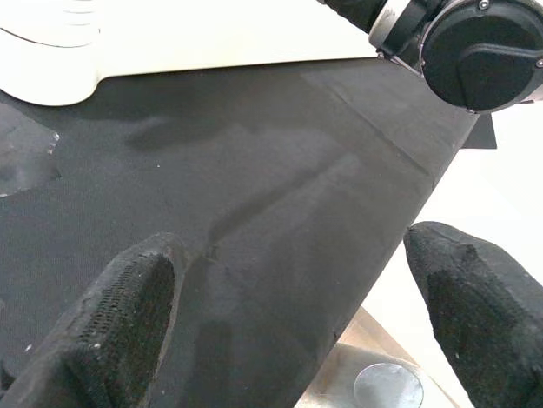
Operator: Camera-to-spot at pixel column 56, row 109 range in centimeters? Use a full sentence.
Robot: The spot at pixel column 56, row 109 is at a depth of 22.0 cm.
Operator: Camera-to-spot at pixel column 515, row 338 range in centimeters? Use a full sentence.
Robot: The spot at pixel column 515, row 338 is at a depth of 6.0 cm.
Operator: Camera-to-spot at pixel column 240, row 36 range in centimeters? Use a full sentence.
Robot: The spot at pixel column 240, row 36 is at a depth of 31.6 cm.
Operator: Camera-to-spot at pixel column 362, row 275 range in centimeters? Use a full sentence.
Robot: The spot at pixel column 362, row 275 is at a depth of 24.9 cm.
Operator: Camera-to-spot at pixel column 113, row 281 range in centimeters? Use a full sentence.
Robot: The spot at pixel column 113, row 281 is at a depth of 7.2 cm.
Operator: Camera-to-spot at pixel column 380, row 111 range in centimeters? Use a full sentence.
Robot: The spot at pixel column 380, row 111 is at a depth of 41.8 cm.
Operator: Please report the distance between the lens and the spot at pixel column 121, row 232. Measure in centimeters. Use a full sentence.
Robot: The distance between the lens and the spot at pixel column 121, row 232 is 19.3 cm.
Operator: how far is it the spot at pixel column 121, row 232 to the spot at pixel column 362, row 275
Measure in centimeters. Use a full sentence.
Robot: The vector from the spot at pixel column 121, row 232 to the spot at pixel column 362, row 275 has a length of 16.1 cm.
